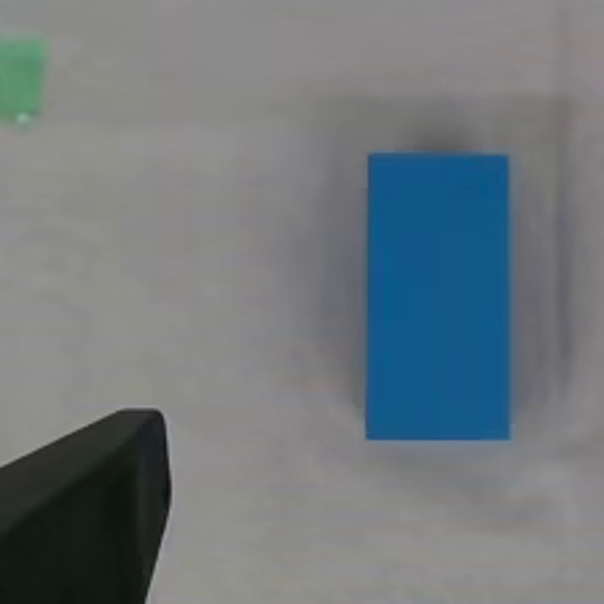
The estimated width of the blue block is 38 millimetres.
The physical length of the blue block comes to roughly 78 millimetres.
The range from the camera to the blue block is 291 millimetres.
